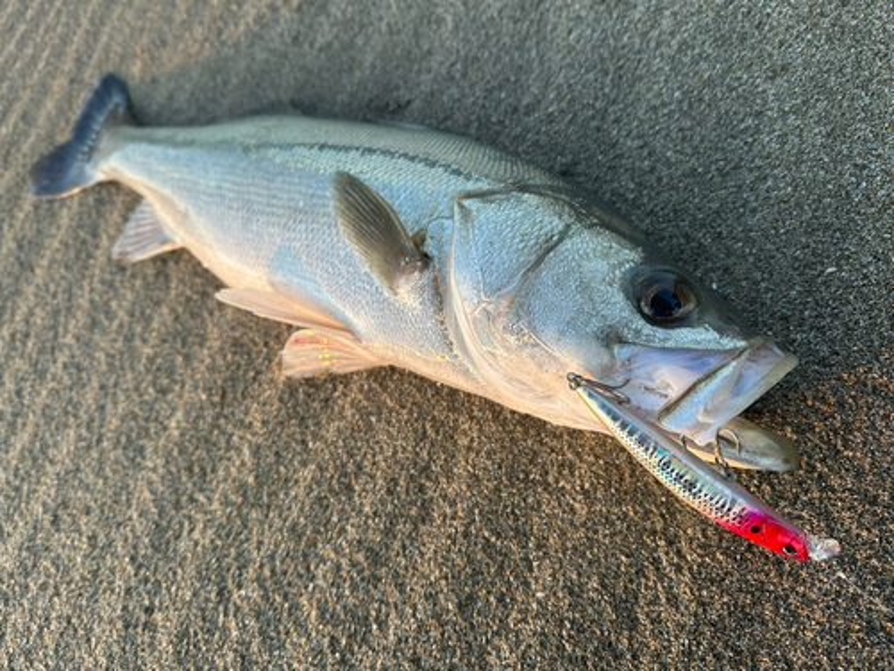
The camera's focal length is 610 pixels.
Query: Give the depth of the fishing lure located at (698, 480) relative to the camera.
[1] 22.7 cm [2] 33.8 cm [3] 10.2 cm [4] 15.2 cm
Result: 1
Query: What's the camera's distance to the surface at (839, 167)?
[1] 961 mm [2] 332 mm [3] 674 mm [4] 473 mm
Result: 2
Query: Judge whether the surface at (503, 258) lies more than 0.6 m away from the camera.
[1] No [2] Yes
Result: 1
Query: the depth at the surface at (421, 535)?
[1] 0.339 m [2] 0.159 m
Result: 1
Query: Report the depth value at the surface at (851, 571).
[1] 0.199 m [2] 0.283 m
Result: 2
